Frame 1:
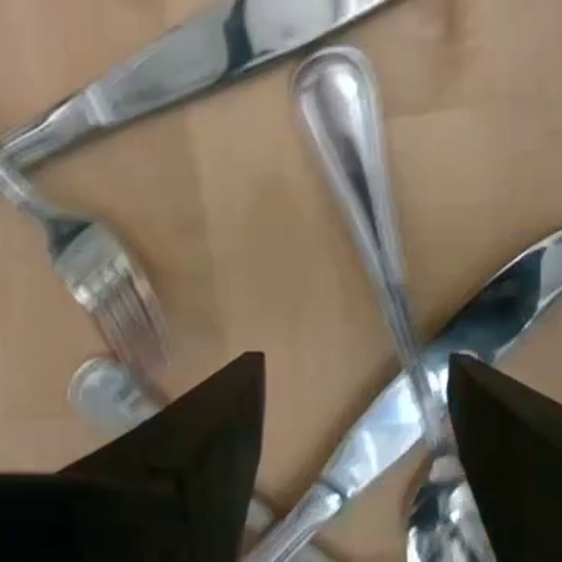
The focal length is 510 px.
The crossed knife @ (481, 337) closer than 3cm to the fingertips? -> no
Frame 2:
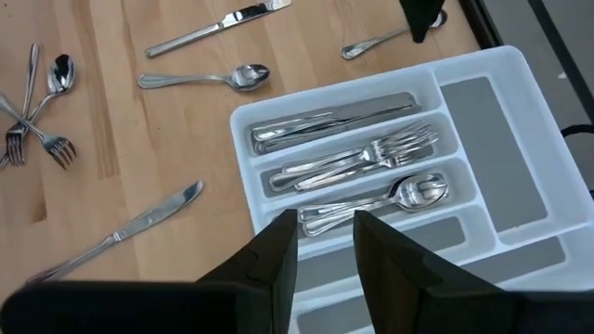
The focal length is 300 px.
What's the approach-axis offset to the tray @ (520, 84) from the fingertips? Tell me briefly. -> Estimated 31.4cm.
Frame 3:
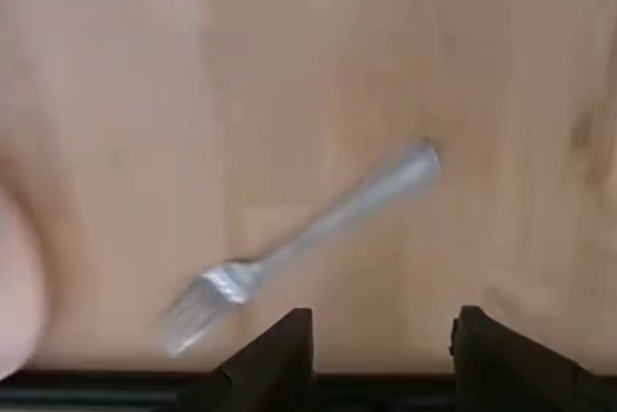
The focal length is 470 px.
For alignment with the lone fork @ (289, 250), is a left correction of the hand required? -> yes
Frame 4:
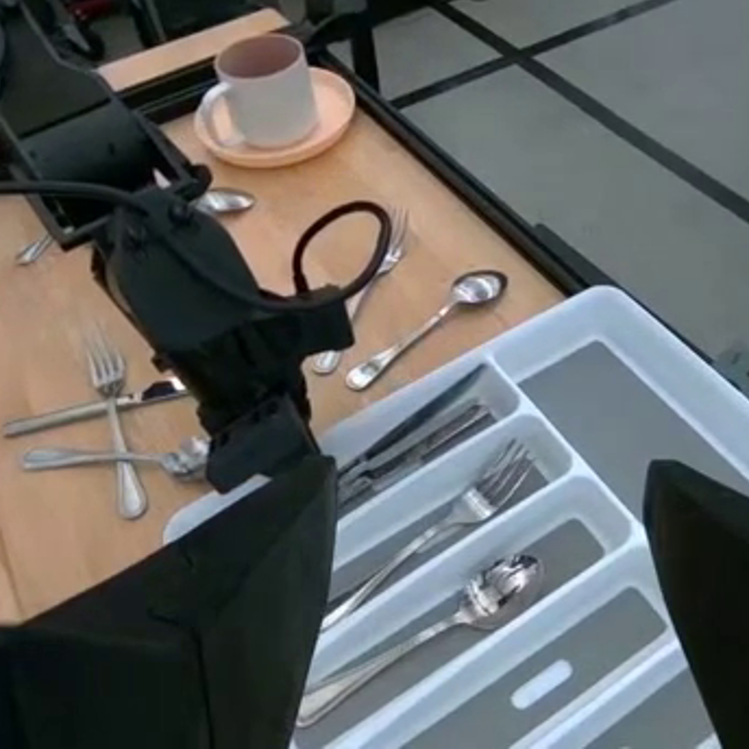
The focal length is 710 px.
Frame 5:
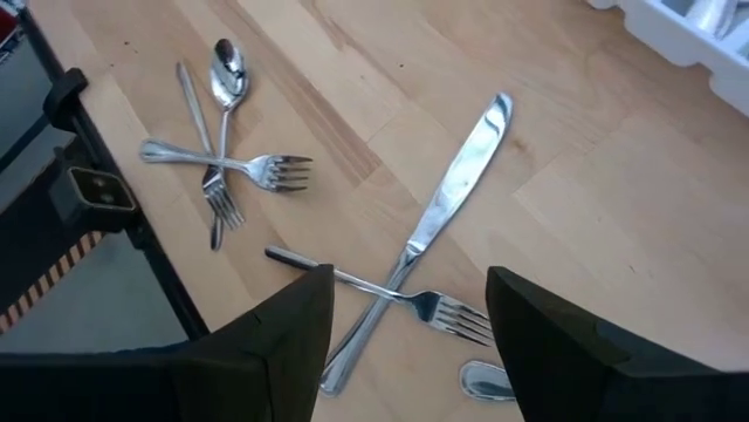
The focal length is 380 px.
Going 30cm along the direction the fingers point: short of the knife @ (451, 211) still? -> no
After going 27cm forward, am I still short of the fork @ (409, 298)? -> no
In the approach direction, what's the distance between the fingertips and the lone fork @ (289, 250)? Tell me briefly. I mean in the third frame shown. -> 16.4cm more.
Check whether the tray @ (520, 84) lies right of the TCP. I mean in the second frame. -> yes
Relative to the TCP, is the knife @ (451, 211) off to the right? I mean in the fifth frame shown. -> yes
